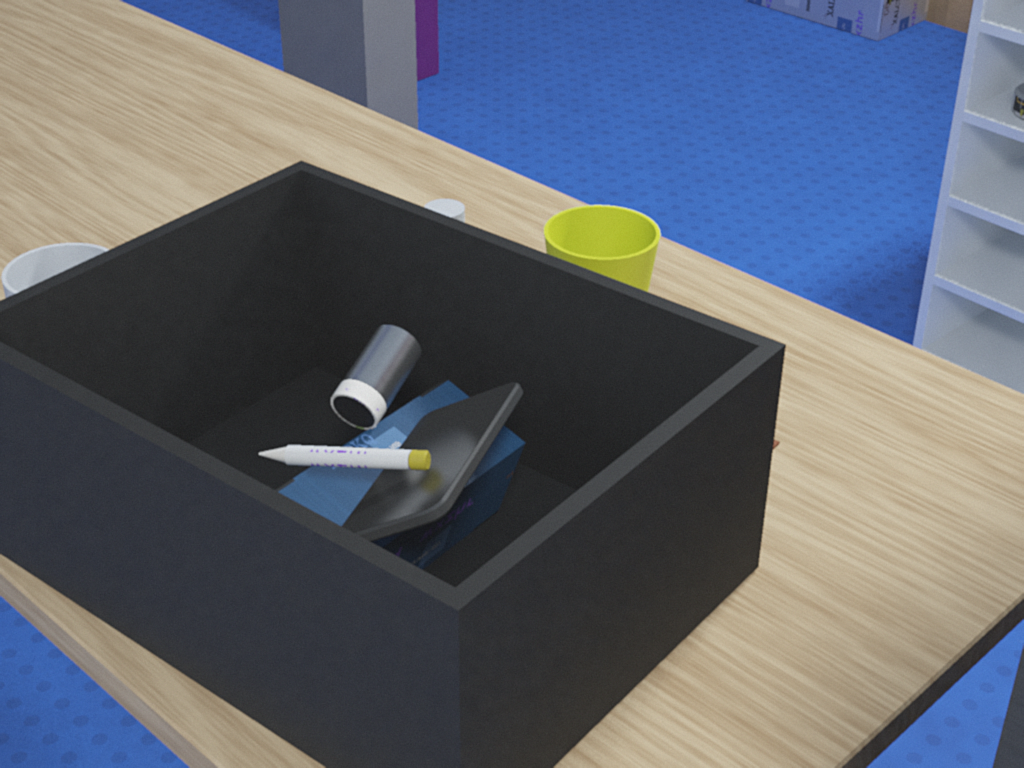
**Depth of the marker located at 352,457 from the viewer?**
888 millimetres.

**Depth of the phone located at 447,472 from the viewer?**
863 millimetres.

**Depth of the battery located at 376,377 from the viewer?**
961 millimetres.

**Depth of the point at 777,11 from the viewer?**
3708 millimetres.

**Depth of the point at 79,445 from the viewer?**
876 millimetres.

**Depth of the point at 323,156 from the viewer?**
1526 millimetres.

